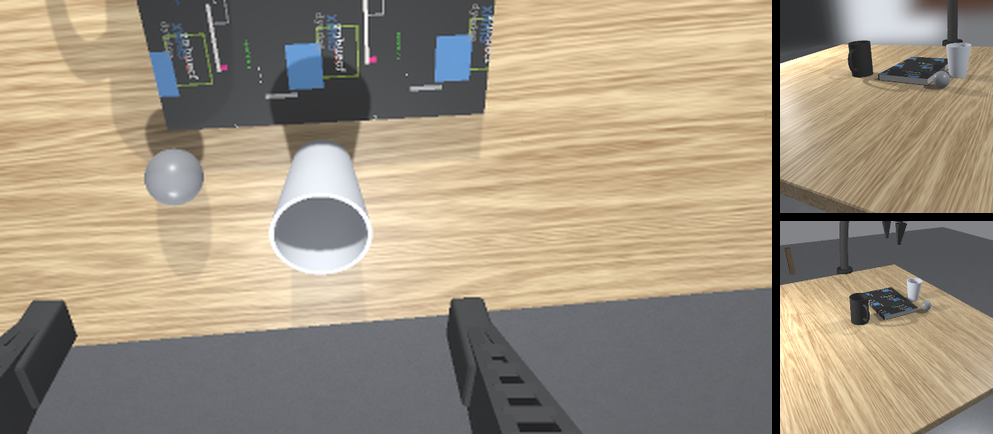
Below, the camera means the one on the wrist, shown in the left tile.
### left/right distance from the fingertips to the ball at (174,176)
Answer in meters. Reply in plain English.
Laterally, the ball at (174,176) lies away from the gripper tips by 0.098 m to the left.

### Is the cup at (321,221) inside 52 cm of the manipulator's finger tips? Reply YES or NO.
YES.

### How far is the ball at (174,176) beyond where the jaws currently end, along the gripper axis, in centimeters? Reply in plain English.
Moving straight along its axis, the tool tip reaches the level of the ball at (174,176) after 22.7 cm.

